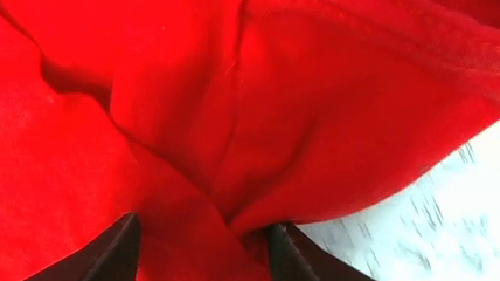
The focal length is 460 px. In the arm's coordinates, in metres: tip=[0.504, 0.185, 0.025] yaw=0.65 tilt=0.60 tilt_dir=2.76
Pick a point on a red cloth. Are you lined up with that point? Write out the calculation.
Red cloth: pixel (221, 57)
Spot straight below the gripper: (202, 222)
Offset right in the picture ≈ 0.004 m
Offset up in the picture ≈ 0.052 m
Picture right, in the arm's axes = (cos(yaw), sin(yaw)) = (cos(0.65), sin(0.65)) = (0.796, 0.605)
Picture up, in the arm's axes = (-sin(yaw), cos(yaw)) = (-0.605, 0.796)
Move = offset right × picture right + offset up × picture up = 0.004 × (0.796, 0.605) + 0.052 × (-0.605, 0.796) = (-0.028, 0.044) m
Goal = tip + move = (0.504, 0.185) + (-0.028, 0.044) = (0.476, 0.229) m
Length of the move = √((-0.028)² + 0.044²) = 0.052 m
Lined up (within 0.02 m)? 0.052 ≥ 0.02, so no
